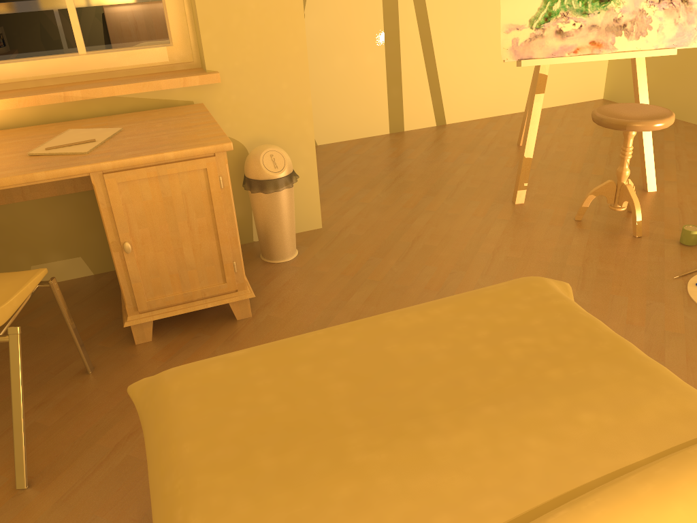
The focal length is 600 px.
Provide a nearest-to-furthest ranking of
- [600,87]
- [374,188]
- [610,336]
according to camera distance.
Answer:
[610,336] < [374,188] < [600,87]

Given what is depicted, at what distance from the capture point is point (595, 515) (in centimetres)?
94

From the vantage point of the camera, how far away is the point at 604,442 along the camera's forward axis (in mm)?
1160

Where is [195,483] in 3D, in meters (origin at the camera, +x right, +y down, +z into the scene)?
(-0.29, 0.41, 1.13)

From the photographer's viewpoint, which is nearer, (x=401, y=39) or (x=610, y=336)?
(x=610, y=336)

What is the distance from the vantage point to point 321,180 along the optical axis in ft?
12.4

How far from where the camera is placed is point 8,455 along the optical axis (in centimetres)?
181

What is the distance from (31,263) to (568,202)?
105 inches

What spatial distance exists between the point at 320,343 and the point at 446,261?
4.45ft

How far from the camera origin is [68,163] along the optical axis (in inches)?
77.2

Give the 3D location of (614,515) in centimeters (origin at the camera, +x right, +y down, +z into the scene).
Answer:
(41, 39, 94)

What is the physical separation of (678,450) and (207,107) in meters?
2.24

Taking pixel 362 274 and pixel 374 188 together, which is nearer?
pixel 362 274

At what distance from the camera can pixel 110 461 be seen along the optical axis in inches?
69.5

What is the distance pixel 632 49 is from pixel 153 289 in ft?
8.41

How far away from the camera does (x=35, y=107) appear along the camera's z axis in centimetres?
244

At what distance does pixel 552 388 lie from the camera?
130 cm

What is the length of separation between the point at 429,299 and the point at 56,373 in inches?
56.1

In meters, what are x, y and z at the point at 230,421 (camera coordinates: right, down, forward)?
(-0.25, 0.34, 1.27)

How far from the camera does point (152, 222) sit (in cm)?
211

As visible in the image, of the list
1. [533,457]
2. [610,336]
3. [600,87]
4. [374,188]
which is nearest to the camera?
[533,457]

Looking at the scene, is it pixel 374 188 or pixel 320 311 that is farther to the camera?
pixel 374 188

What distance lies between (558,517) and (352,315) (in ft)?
4.89
